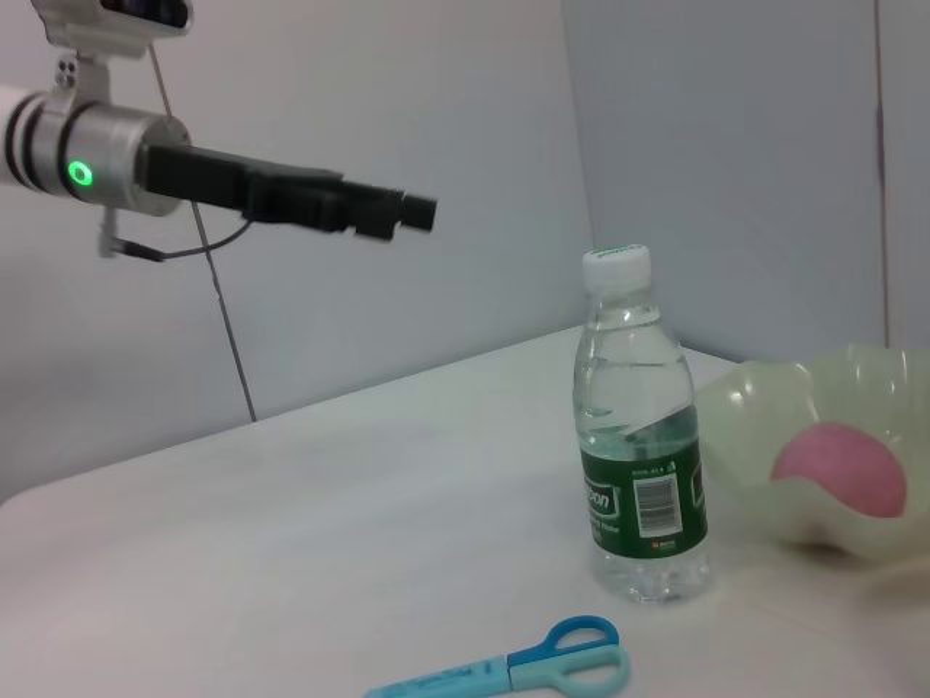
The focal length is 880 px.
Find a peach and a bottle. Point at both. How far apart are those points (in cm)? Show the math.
Peach: pixel (842, 468), depth ≈ 44.5 cm
Bottle: pixel (640, 438), depth ≈ 42.3 cm
Offset in the image plane ≈ 10.6 cm
Depth offset = 44.5 − 42.3 = 2.2 cm
Total distance = √(offset in the image plane² + depth offset²) = √(10.6² + 2.2²) = 10.8 cm
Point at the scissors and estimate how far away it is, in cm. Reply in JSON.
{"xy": [509, 674], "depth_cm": 40.4}
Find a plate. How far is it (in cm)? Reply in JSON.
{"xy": [756, 422], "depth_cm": 56.7}
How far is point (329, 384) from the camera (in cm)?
87.4
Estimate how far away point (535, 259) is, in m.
0.94
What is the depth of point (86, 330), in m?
0.78
